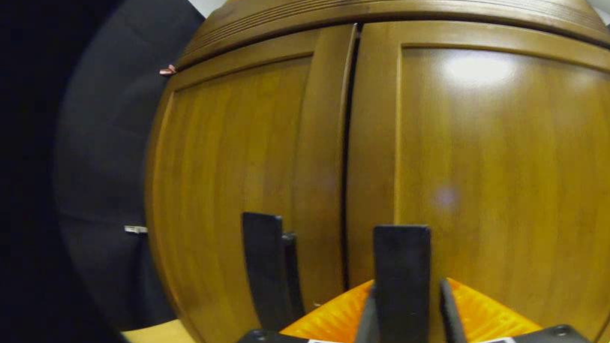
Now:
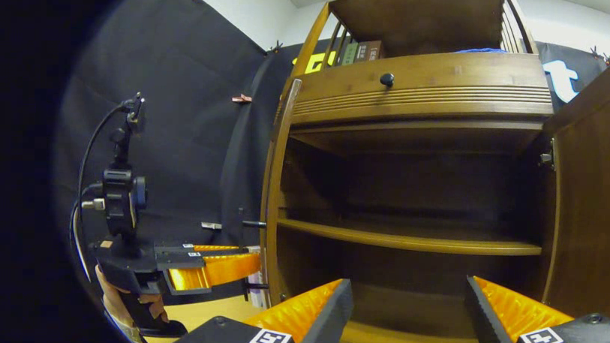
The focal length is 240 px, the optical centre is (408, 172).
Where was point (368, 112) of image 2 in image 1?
[330, 15]
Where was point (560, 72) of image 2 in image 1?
hidden
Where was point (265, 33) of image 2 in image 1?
[213, 5]
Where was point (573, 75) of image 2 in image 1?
hidden
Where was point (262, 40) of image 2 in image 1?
[207, 12]
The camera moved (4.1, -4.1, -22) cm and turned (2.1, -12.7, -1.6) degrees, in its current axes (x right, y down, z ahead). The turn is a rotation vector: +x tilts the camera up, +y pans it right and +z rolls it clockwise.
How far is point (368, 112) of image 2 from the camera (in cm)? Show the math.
In image 1: (330, 15)
Lens distortion: too large to triangulate
Estimated depth: about 41.1 cm
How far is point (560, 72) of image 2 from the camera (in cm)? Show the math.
In image 1: hidden, so can't triangulate
Estimated depth: about 86.5 cm
